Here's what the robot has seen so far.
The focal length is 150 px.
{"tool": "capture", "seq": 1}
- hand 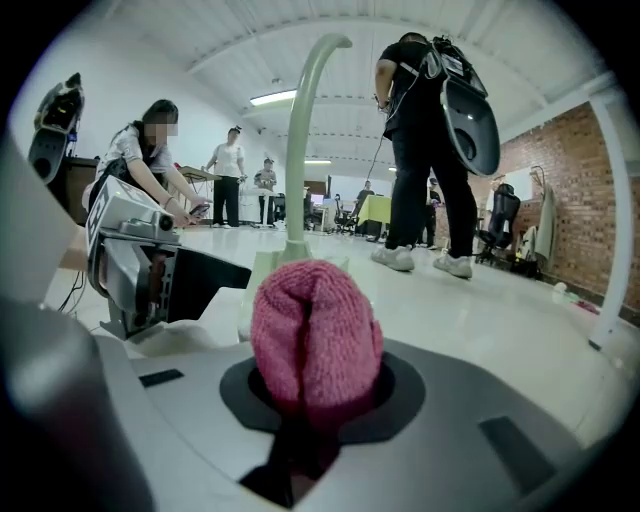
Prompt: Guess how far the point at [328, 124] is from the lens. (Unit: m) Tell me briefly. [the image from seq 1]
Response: About 3.32 meters.

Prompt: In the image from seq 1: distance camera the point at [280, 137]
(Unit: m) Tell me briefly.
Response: Somewhere near 4.08 meters.

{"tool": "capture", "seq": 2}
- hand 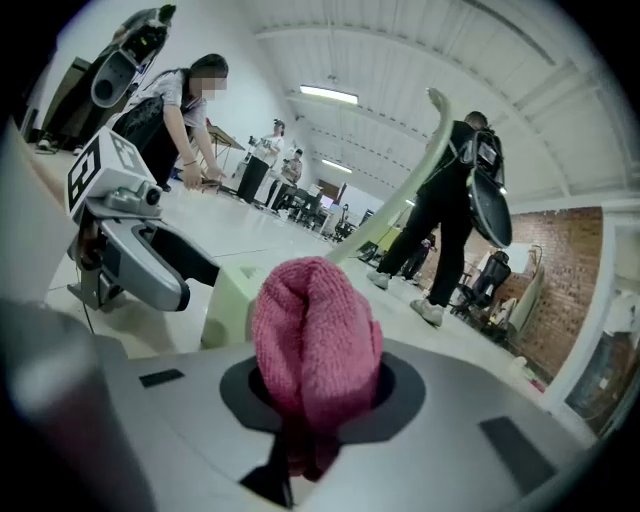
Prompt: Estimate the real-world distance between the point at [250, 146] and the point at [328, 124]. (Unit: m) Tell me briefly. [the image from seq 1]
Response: roughly 2.22 meters

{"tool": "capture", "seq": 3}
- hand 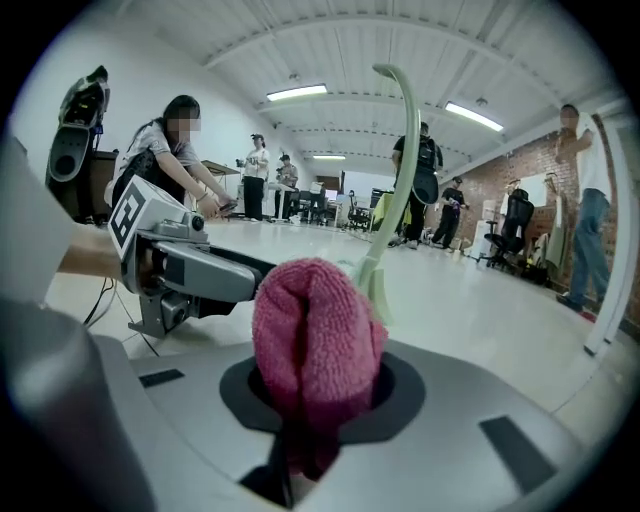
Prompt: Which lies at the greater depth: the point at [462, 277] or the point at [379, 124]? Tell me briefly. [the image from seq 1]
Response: The point at [379, 124] lies farther out.

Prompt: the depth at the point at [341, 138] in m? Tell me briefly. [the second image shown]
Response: Close to 3.95 meters.

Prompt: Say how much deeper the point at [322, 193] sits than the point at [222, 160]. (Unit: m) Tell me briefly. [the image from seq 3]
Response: 1.77 meters behind.

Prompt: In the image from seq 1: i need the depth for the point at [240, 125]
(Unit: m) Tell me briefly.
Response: About 2.76 meters from the camera.

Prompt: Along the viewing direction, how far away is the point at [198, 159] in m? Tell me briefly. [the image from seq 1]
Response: About 2.08 meters.

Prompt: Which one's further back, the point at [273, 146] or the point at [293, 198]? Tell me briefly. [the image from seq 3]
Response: My answer is the point at [293, 198].

